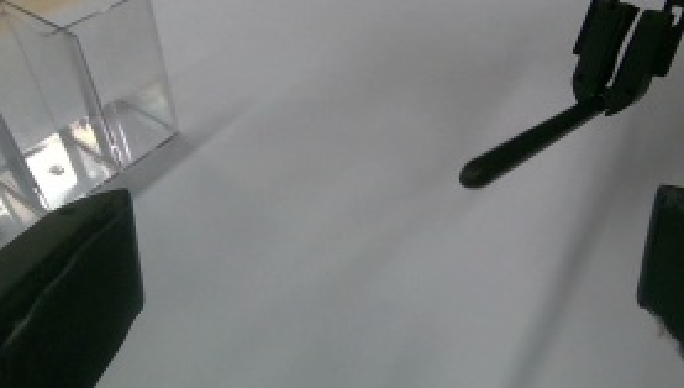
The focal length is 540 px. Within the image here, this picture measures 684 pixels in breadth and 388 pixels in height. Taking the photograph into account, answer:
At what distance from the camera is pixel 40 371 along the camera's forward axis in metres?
0.06

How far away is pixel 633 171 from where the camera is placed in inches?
11.35

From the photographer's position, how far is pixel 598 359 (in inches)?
8.36

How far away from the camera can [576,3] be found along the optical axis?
426 millimetres

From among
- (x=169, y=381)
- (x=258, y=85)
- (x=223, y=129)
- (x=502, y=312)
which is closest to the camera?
(x=169, y=381)

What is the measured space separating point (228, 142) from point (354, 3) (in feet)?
0.62

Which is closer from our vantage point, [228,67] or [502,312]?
[502,312]

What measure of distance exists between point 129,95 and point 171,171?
0.04 meters

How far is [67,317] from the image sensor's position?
6.9 centimetres

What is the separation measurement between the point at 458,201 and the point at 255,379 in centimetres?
13.1

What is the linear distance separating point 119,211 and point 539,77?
32.5 cm

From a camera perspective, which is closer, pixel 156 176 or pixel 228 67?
pixel 156 176

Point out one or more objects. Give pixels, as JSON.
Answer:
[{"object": "held pen", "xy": [529, 142]}]

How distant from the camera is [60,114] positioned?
23.0 cm

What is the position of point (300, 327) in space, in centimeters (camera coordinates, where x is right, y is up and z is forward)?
(-1.7, -5.4, 21.9)

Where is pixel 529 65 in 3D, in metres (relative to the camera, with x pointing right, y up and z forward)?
(0.128, 0.087, 0.362)

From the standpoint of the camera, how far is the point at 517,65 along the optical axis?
14.23 inches

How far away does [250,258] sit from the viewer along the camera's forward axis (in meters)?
0.24
